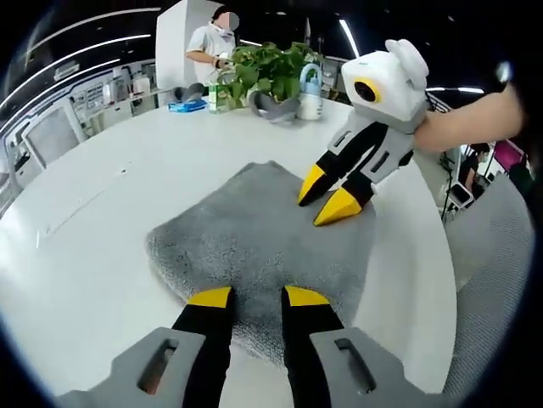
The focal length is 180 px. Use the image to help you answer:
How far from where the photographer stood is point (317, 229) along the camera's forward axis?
0.554 ft

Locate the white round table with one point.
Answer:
(102, 221)

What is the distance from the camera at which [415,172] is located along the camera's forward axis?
1.230 ft

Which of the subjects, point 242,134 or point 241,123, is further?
point 241,123

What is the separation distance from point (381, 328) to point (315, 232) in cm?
11.8

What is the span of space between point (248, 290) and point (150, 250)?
90 millimetres

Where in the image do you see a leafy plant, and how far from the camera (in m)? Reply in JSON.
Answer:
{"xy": [271, 69], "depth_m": 0.445}

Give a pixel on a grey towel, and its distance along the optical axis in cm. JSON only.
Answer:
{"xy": [255, 238], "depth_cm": 15.1}

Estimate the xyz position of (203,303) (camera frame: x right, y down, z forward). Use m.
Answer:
(-0.034, 0.054, 0.087)

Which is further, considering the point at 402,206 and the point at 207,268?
the point at 402,206

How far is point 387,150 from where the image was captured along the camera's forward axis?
13.3 cm

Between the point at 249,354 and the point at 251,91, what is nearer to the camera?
the point at 249,354

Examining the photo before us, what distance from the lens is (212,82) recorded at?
20.23 inches

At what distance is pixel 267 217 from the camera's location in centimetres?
17.2

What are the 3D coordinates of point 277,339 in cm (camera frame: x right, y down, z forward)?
(0.9, 8.5, 9.2)

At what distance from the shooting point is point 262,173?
23.9 centimetres

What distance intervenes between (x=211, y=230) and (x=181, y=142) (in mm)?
303

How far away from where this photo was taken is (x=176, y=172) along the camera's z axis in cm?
26.7

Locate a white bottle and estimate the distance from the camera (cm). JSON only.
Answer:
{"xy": [310, 98], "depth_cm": 50.4}

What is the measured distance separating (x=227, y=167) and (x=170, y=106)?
61.8 centimetres

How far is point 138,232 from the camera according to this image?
0.562 feet

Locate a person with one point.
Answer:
(213, 47)
